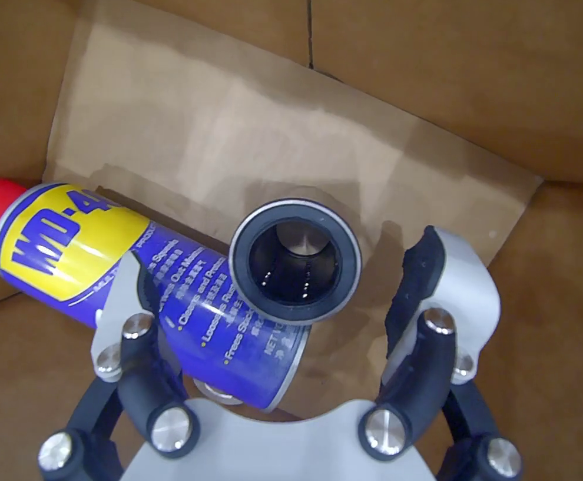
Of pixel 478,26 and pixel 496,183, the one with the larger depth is pixel 496,183.
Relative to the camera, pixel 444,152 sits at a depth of 15.3 cm.
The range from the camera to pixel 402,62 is 10.3 cm.
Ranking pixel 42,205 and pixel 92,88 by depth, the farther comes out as pixel 92,88.
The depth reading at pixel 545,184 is 15.1 cm.
